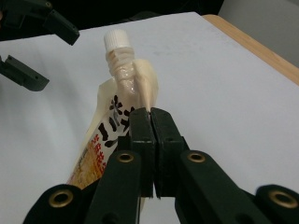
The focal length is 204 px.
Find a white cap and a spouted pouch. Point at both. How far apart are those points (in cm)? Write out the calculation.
White cap: at (117, 39), depth ≈ 14.5 cm
Spouted pouch: at (120, 116), depth ≈ 14.1 cm
Gap across the image ≈ 5.5 cm
Depth gap = 14.5 - 14.1 = 0.4 cm
Distance = sqrt(gap across the image^2 + depth gap^2) = sqrt(5.5^2 + 0.4^2) = 5.5 cm
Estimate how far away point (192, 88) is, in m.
0.32
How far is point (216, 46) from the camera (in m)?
0.40
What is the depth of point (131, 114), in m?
0.10
